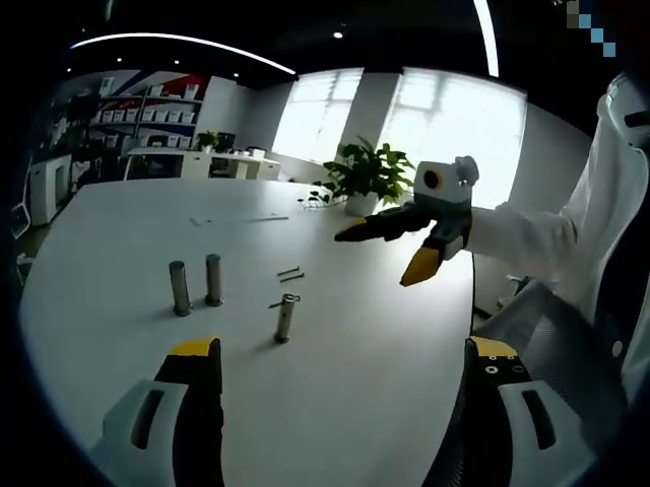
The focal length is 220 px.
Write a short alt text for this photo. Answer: Fisheye view of a white table with metal pins on it and yellow-tipped grippers around it in a bright room.
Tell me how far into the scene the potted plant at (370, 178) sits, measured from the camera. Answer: 86.0 centimeters
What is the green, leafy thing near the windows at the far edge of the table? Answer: It is a potted plant in a white pot.
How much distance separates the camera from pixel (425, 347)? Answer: 27.6 centimeters
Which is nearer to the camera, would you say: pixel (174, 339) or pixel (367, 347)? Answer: pixel (174, 339)
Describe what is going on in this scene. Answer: A wide-angle view looks across a white table with a few upright metal pins and some smaller metal pieces lying on it. A yellow-tipped gripper on the right, next to someone in white clothing, reaches over the table, and another gripper's jaws show at the bottom edge. Behind are bright windows, a leafy plant, and shelves along the far wall.
